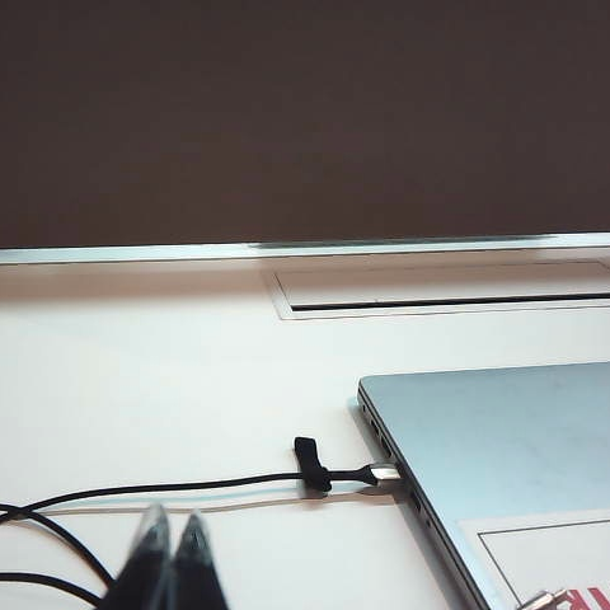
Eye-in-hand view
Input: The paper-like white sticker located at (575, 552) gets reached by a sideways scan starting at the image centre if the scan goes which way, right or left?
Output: Right
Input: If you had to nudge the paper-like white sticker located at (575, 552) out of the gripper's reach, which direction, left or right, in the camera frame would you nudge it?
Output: Right
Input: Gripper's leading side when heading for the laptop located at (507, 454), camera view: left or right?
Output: Right
